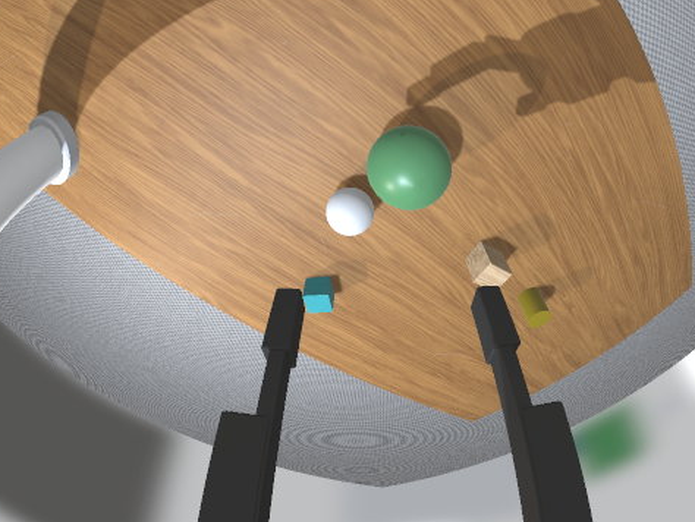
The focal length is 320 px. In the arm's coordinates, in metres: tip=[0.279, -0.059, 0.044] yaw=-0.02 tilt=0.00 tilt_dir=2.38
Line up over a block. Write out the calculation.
Block: at (487, 266)
Going straight down, the gripper lands at: (379, 177)
Error right in the picture ~ 0.109 m
Error up in the picture ~ -0.102 m
Picture right, in the arm's axes = (cos(yaw), sin(yaw)) = (cos(-0.02), sin(-0.02)) = (1.000, -0.020)
Picture up, in the arm's axes = (-sin(yaw), cos(yaw)) = (0.020, 1.000)
Move = error right * picture right + error up * picture up = 0.109 * (1.000, -0.020) + (-0.102) * (0.020, 1.000) = (0.107, -0.104) m
New position = tip + move = (0.279, -0.059) + (0.107, -0.104) = (0.386, -0.163) m
Length of the move = sqrt(0.107**2 + (-0.104)**2) = 0.149 m
Lined up before the move (within 0.02 m)? 0.149 >= 0.02, so no
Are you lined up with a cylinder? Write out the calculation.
Cylinder: at (534, 307)
Going straight down, the gripper lands at: (379, 177)
Error right in the picture ~ 0.196 m
Error up in the picture ~ -0.175 m
Picture right, in the arm's axes = (cos(yaw), sin(yaw)) = (cos(-0.02), sin(-0.02)) = (1.000, -0.020)
Picture up, in the arm's axes = (-sin(yaw), cos(yaw)) = (0.020, 1.000)
Move = error right * picture right + error up * picture up = 0.196 * (1.000, -0.020) + (-0.175) * (0.020, 1.000) = (0.193, -0.179) m
New position = tip + move = (0.279, -0.059) + (0.193, -0.179) = (0.472, -0.238) m
Length of the move = sqrt(0.193**2 + (-0.179)**2) = 0.263 m
Lined up (within 0.02 m)? 0.263 >= 0.02, so no
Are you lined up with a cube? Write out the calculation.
Cube: at (318, 295)
Going straight down, the gripper lands at: (379, 177)
Error right in the picture ~ -0.062 m
Error up in the picture ~ -0.148 m
Picture right, in the arm's axes = (cos(yaw), sin(yaw)) = (cos(-0.02), sin(-0.02)) = (1.000, -0.020)
Picture up, in the arm's axes = (-sin(yaw), cos(yaw)) = (0.020, 1.000)
Move = error right * picture right + error up * picture up = -0.062 * (1.000, -0.020) + (-0.148) * (0.020, 1.000) = (-0.065, -0.147) m
New position = tip + move = (0.279, -0.059) + (-0.065, -0.147) = (0.214, -0.206) m
Length of the move = sqrt((-0.065)**2 + (-0.147)**2) = 0.161 m
Lined up (within 0.02 m)? 0.161 >= 0.02, so no
